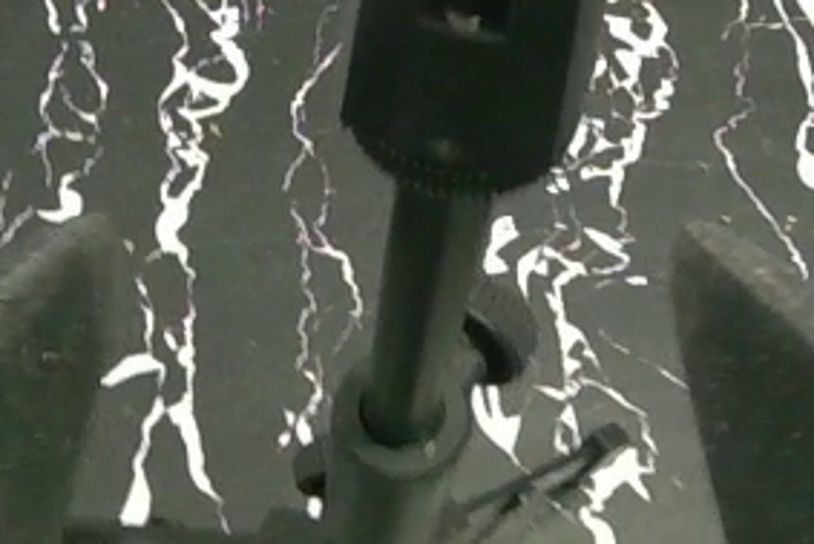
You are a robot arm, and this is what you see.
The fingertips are 7.1 in off the table.
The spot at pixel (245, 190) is 0.0 in above the table.
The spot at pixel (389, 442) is 6.4 in above the table.
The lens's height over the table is 12.2 in.
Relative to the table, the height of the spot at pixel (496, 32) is 9.7 in.
